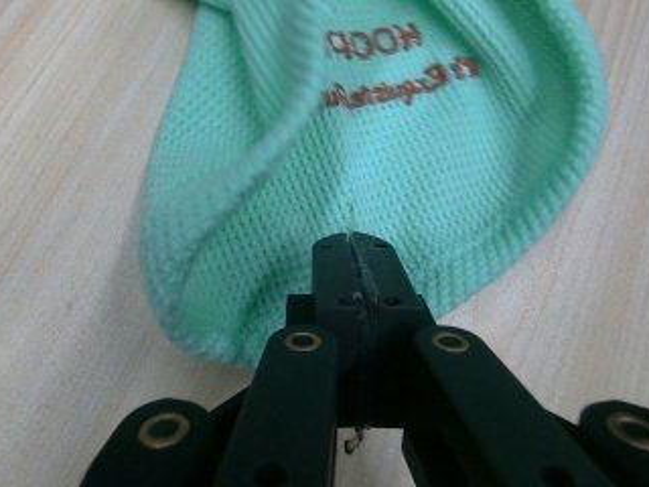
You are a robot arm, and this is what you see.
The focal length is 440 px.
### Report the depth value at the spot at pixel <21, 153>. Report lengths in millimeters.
113 millimeters.

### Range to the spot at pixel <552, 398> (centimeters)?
12 centimeters.

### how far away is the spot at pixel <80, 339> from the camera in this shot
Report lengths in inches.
4 inches.

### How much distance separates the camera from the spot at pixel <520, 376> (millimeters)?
117 millimeters.

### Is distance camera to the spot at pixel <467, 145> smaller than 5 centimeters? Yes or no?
No.

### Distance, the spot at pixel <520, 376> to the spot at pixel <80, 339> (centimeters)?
11 centimeters.

